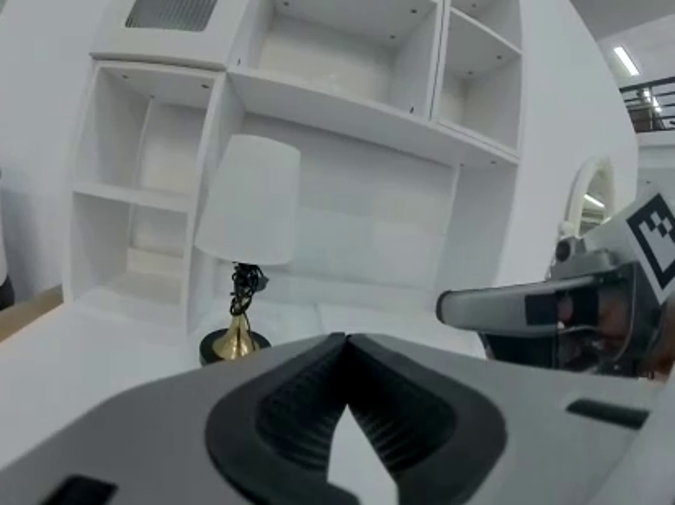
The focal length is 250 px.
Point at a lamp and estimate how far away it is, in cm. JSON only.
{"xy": [242, 241], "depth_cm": 31.4}
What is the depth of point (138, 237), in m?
0.57
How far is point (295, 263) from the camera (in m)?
0.70
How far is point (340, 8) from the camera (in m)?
0.54
